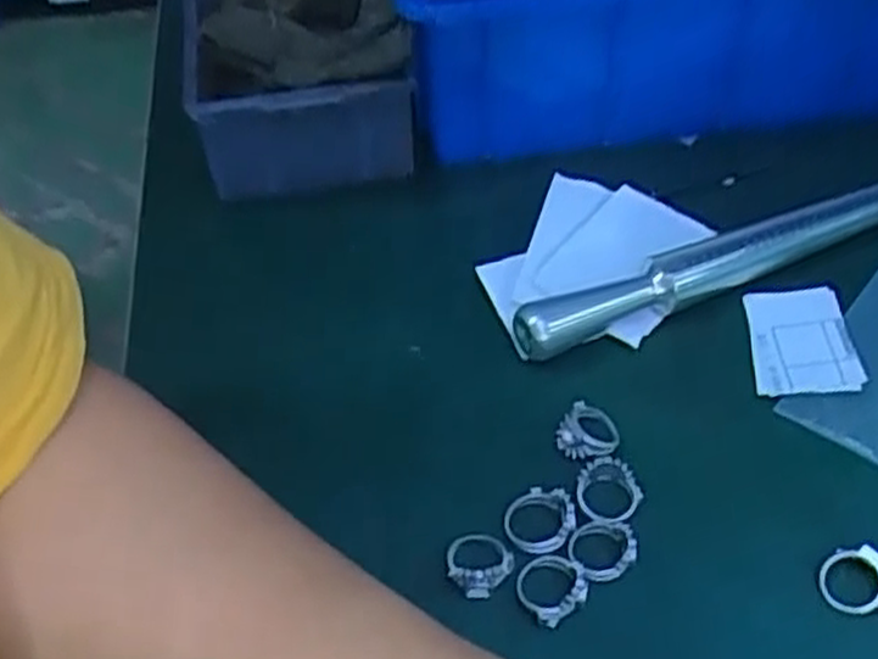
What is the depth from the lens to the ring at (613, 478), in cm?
32.5
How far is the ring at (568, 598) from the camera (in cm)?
30.5
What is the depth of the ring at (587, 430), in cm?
33.9
